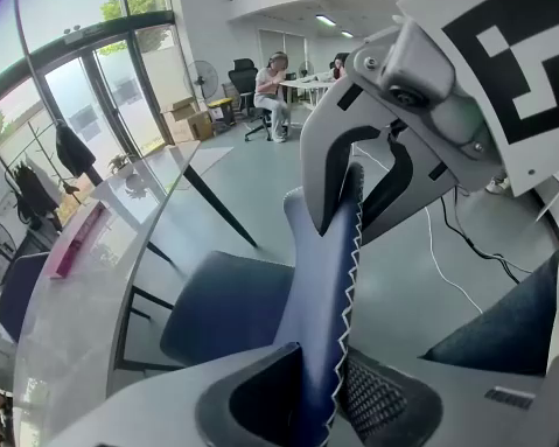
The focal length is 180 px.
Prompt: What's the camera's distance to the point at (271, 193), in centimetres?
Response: The point at (271, 193) sits about 158.7 cm away.

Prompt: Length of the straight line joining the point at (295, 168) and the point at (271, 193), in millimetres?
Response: roughly 450 mm

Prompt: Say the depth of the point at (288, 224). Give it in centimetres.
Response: The point at (288, 224) sits about 127.5 cm away.

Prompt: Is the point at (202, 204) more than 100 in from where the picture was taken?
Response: no

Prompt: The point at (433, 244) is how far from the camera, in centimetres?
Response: Maybe 91.2 cm.

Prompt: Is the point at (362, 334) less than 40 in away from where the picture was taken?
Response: yes

